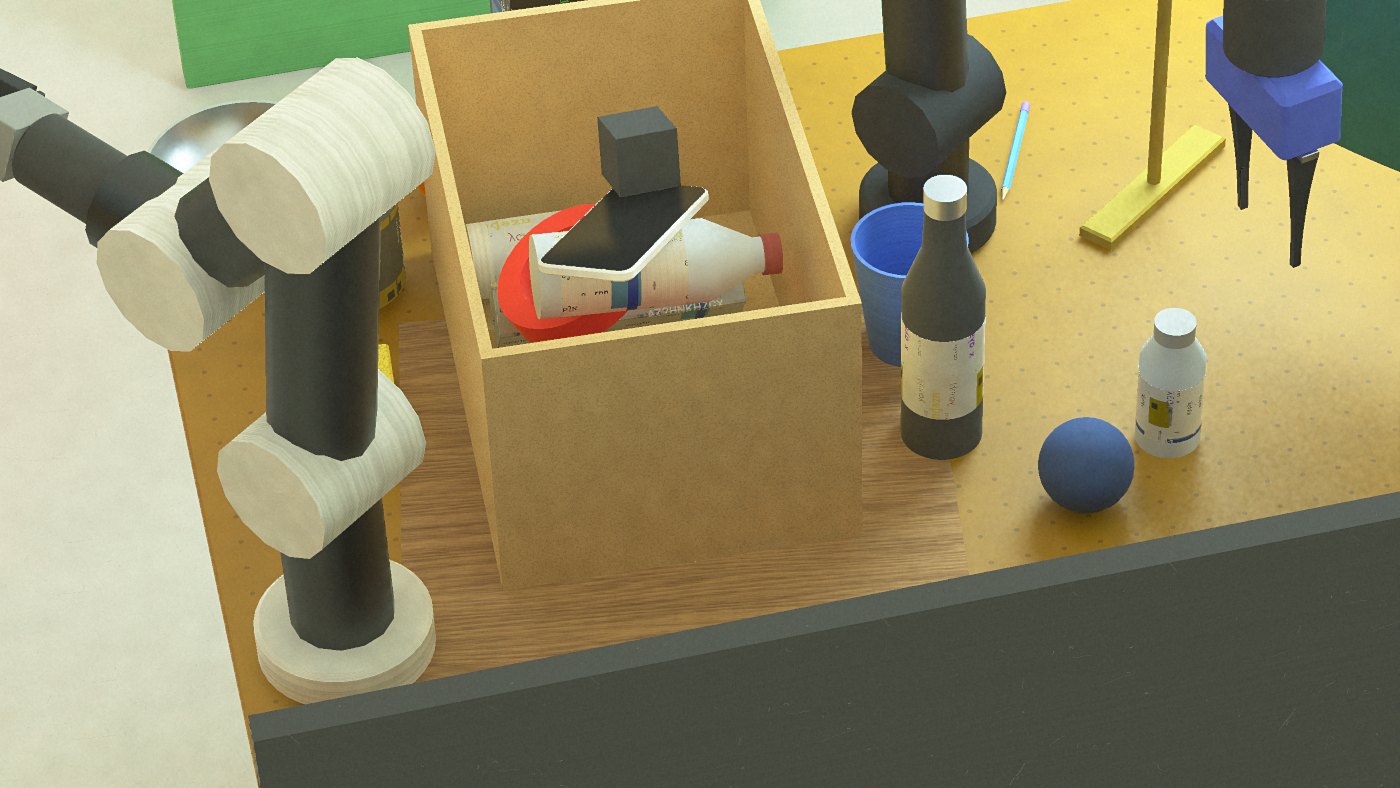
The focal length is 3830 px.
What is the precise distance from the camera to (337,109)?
231.7 cm

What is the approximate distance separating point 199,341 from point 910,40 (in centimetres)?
64.4

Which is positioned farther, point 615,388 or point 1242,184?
point 1242,184

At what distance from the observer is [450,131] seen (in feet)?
9.50

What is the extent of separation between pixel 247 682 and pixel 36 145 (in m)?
0.40

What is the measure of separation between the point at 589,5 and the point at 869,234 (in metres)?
0.27

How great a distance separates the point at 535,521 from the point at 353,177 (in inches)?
16.97

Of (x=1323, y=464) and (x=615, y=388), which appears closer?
(x=615, y=388)

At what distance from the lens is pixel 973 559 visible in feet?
8.90

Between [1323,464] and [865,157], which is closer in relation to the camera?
[1323,464]

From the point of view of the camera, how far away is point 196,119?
3057 millimetres

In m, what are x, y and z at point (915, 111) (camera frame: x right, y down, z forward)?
(0.161, -0.211, 2.857)

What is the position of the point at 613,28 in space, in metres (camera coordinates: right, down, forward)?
(-0.065, -0.273, 2.860)

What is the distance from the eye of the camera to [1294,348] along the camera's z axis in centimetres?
286.8

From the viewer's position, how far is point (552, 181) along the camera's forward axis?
9.668 feet

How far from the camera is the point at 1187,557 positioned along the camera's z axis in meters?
2.15

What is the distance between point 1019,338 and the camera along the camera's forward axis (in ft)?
9.47
